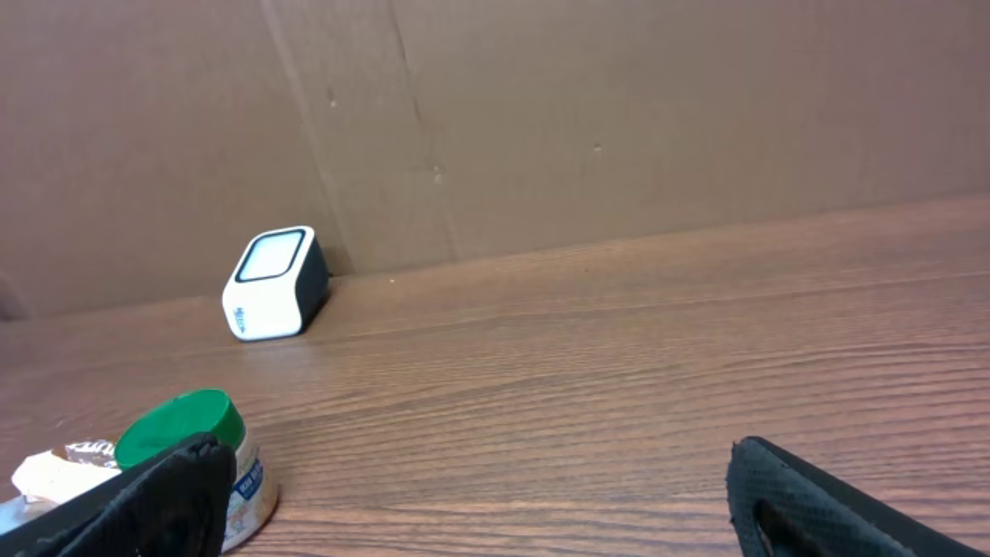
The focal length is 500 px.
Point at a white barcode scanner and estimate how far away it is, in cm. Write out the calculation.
Pixel: (276, 291)
Edges: (224, 292), (327, 275)
Apparent span = √((327 − 224)² + (292 − 275)²) = 104 px
Physical span ≈ 11.7 cm
Distance from the camera = focal length × physical span / apparent span = 500 × 11.7 / 104 = 56.2 cm
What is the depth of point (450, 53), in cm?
55.0
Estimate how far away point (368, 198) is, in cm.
64.2
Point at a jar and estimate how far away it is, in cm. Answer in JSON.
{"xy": [201, 410], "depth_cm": 31.1}
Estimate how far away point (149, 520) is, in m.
0.073
